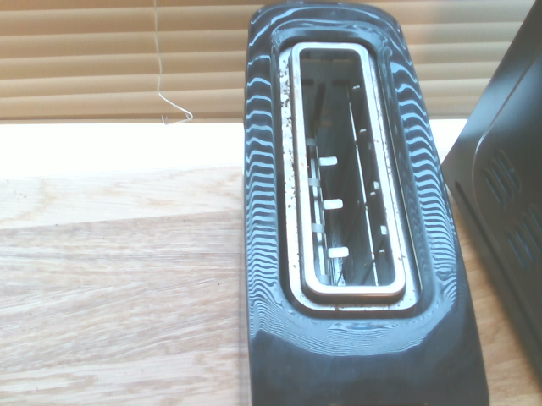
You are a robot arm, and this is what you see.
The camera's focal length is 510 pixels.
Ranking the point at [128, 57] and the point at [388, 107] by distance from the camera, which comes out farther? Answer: It's the point at [128, 57].
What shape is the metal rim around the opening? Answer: A long rectangle with rounded corners
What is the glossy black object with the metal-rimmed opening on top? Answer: It is a toaster with a single long slot.
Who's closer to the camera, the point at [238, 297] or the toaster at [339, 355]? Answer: The toaster at [339, 355] is closest.
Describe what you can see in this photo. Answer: A glossy black toaster with one long slot stands on a light wood-grain surface. Behind it is a window covered by tan horizontal blinds with a cord hanging down. Part of a dark object with slots in its side is visible at the right edge.
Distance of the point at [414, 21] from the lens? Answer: About 401 millimeters.
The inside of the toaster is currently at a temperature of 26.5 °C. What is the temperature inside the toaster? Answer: 26.5 °C
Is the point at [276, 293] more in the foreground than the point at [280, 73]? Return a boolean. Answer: True
